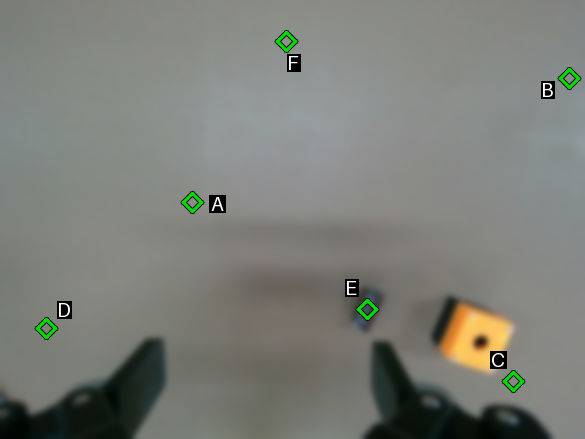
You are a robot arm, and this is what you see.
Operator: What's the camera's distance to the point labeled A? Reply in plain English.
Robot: Somewhere near 52.1cm.
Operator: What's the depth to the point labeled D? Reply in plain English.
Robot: Around 54.8cm.
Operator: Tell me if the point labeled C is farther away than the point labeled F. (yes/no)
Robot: Yes.
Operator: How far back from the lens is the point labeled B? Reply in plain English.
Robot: 50.3cm.
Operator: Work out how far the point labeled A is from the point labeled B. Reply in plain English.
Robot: Around 57.4cm.
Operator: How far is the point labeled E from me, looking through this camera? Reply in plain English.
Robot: I'd estimate 52.6cm.
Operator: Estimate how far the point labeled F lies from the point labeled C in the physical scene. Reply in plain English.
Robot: Estimated: 63.9cm.
